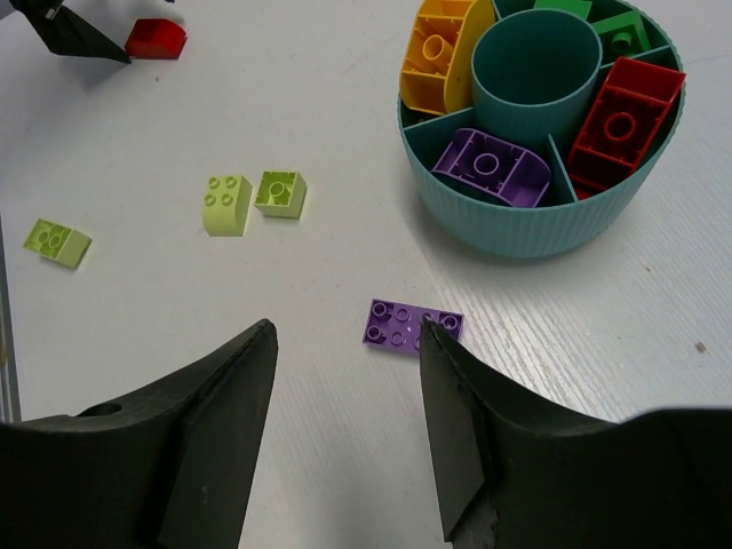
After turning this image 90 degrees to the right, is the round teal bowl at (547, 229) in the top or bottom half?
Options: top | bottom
bottom

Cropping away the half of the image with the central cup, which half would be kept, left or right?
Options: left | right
left

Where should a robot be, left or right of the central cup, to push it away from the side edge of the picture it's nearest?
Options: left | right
right

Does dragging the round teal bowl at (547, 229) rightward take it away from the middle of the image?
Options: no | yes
yes

